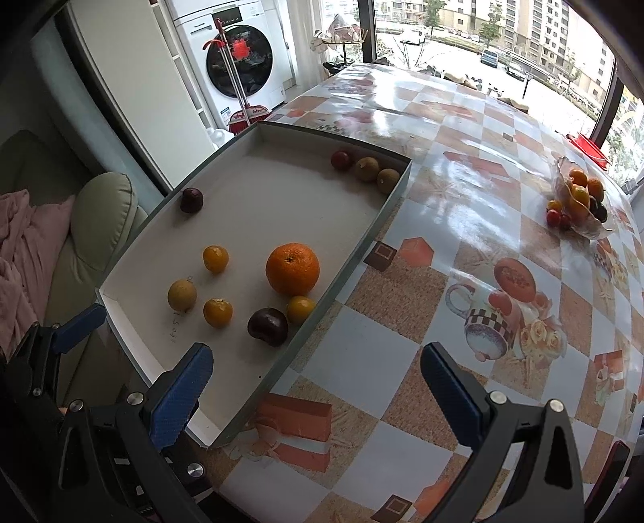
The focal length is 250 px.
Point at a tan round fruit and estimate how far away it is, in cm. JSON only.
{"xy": [182, 293], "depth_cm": 18.0}
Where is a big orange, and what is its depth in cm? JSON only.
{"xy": [292, 266], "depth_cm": 16.8}
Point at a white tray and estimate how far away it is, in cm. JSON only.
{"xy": [271, 189], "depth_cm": 25.3}
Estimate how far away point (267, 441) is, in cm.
14.7
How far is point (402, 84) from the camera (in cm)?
37.0
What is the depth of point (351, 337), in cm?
17.7
